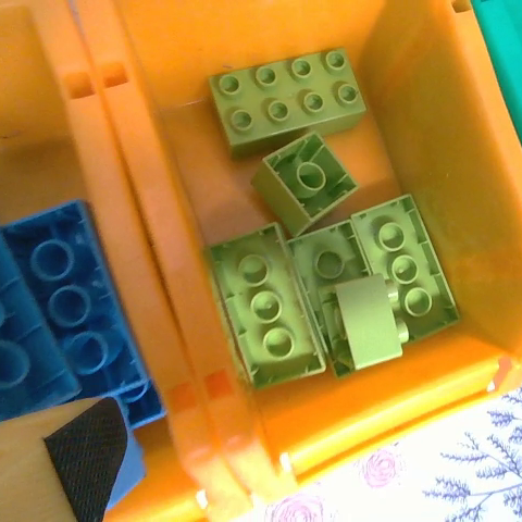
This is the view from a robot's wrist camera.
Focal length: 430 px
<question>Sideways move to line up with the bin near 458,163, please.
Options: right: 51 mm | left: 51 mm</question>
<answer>right: 51 mm</answer>
